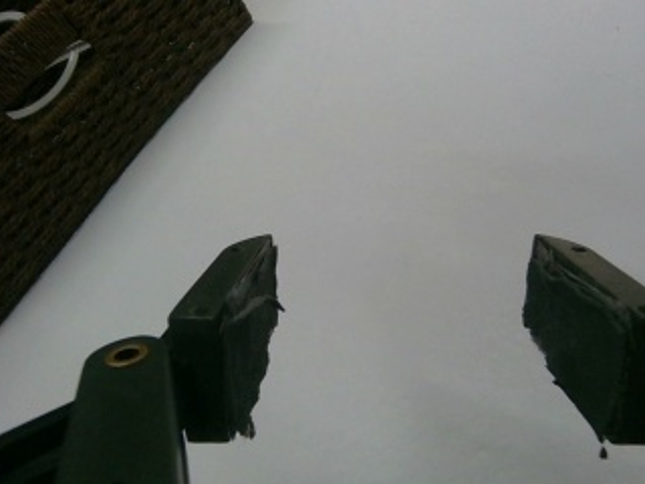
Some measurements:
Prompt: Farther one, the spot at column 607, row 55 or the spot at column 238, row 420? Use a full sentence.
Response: Given the spot at column 607, row 55 and the spot at column 238, row 420, the farther one from the lens is the spot at column 607, row 55.

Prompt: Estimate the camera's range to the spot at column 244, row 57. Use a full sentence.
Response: In camera coordinates, the spot at column 244, row 57 has a depth of 412 millimeters.

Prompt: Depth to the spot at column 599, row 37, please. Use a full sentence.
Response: The spot at column 599, row 37 is at a depth of 235 millimeters.

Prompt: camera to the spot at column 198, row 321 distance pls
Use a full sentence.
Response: In this image, the depth of the spot at column 198, row 321 is roughly 71 millimeters.

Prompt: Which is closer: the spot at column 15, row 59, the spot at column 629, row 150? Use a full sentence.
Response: Of the spot at column 15, row 59 and the spot at column 629, row 150, the lower depth value goes to the spot at column 629, row 150.

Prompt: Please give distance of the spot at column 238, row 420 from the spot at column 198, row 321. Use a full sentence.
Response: The real-world distance between the spot at column 238, row 420 and the spot at column 198, row 321 is approximately 20 millimeters.

